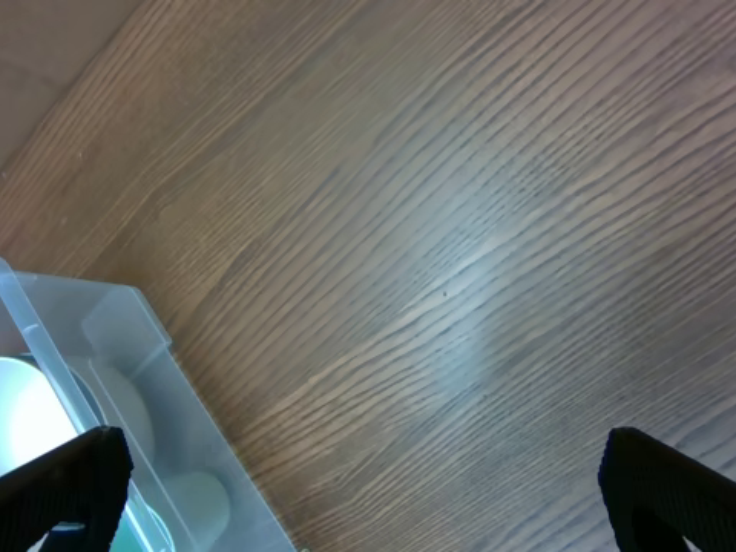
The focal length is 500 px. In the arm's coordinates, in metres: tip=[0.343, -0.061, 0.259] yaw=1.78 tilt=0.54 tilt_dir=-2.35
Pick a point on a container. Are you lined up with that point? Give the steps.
Container: at (74, 324)
Spot straight below the gripper: (480, 329)
Error right in the picture ≈ -0.289 m
Error up in the picture ≈ 0.000 m
Picture right, in the arm's axes = (cos(yaw), sin(yaw)) = (cos(1.78), sin(1.78)) = (-0.208, 0.978)
Picture up, in the arm's axes = (-sin(yaw), cos(yaw)) = (-0.978, -0.208)
Move = error right · picture right + error up · picture up = -0.289 · (-0.208, 0.978) + 0.000 · (-0.978, -0.208) = (0.060, -0.283) m
Goal = tip + move = (0.343, -0.061) + (0.060, -0.283) = (0.403, -0.344) m
Distance to move = √(0.060² + (-0.283)²) = 0.289 m
Lined up (within 0.02 m)? 0.289 ≥ 0.02, so no
